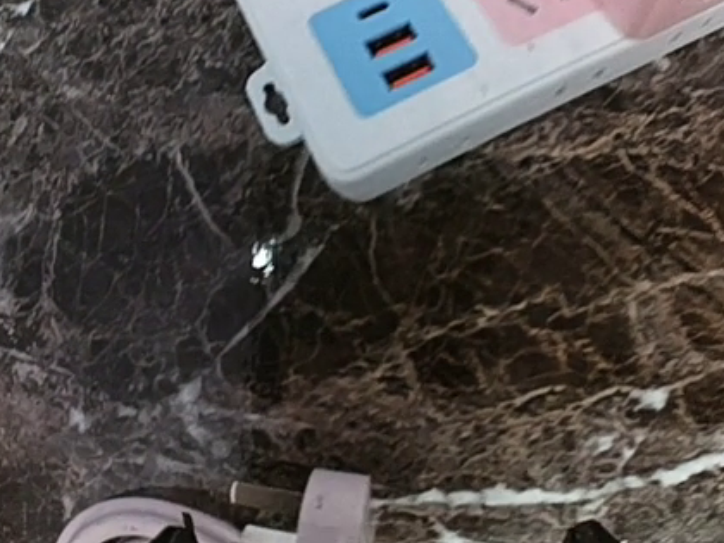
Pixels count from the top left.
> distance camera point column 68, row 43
0.191 metres
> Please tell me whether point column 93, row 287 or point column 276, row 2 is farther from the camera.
Point column 93, row 287
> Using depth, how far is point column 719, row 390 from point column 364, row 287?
0.111 metres
